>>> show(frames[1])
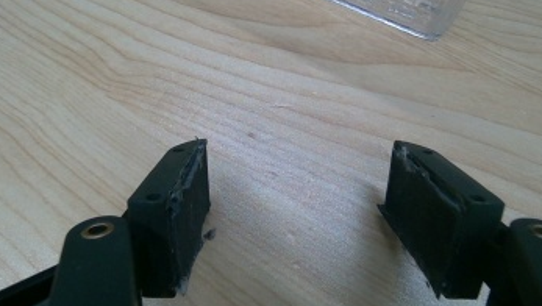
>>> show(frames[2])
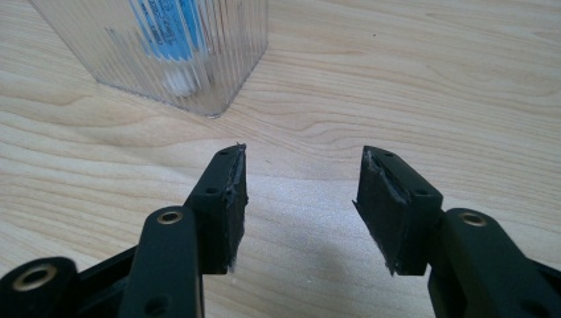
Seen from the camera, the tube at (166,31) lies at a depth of 13 cm.
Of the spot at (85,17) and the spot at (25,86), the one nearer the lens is the spot at (85,17).
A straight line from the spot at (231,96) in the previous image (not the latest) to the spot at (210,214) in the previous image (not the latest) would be 5 cm long.
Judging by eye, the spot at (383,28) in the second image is 22 cm from the camera.
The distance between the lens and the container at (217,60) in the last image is 15 cm.
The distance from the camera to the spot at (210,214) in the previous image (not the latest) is 11 cm.
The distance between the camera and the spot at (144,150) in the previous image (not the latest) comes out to 12 cm.
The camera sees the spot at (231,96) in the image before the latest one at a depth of 13 cm.
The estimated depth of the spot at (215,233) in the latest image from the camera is 7 cm.
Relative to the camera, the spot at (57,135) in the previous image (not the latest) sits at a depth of 12 cm.
